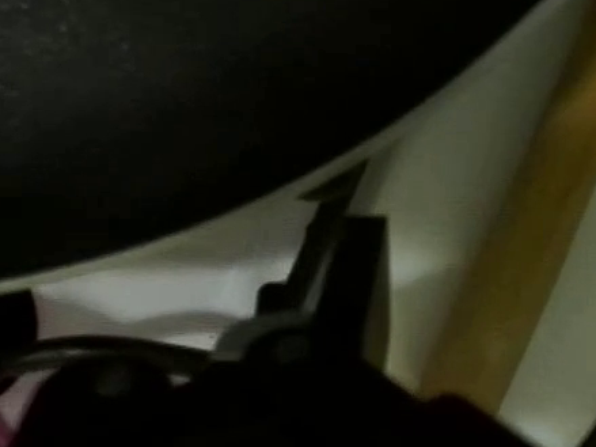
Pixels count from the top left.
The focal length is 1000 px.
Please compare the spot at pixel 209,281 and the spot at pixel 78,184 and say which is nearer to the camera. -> I'd say the spot at pixel 78,184.
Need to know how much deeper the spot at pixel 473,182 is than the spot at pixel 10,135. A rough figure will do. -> 8 cm, approximately.
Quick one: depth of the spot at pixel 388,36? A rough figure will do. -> I'd estimate 14 cm.
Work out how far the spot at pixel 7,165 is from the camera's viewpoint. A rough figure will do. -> Approximately 16 cm.
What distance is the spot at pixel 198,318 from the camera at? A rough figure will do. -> Its depth is about 29 cm.
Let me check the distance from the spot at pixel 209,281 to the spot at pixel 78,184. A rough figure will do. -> My estimate is 12 cm.
